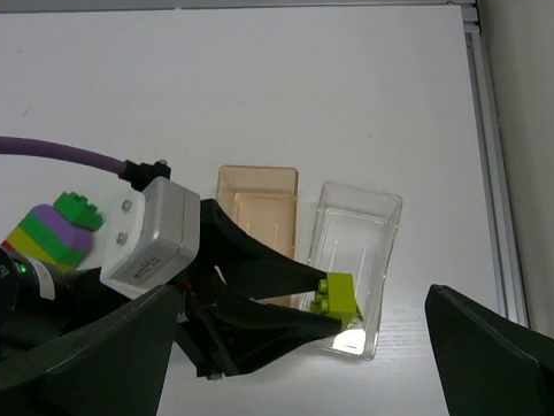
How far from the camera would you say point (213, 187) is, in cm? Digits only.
52.7
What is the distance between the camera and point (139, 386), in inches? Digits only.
4.5
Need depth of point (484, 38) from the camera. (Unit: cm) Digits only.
57.4
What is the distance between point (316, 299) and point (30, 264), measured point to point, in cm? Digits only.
18.7
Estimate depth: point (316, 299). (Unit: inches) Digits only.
13.2
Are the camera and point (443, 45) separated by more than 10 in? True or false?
True.
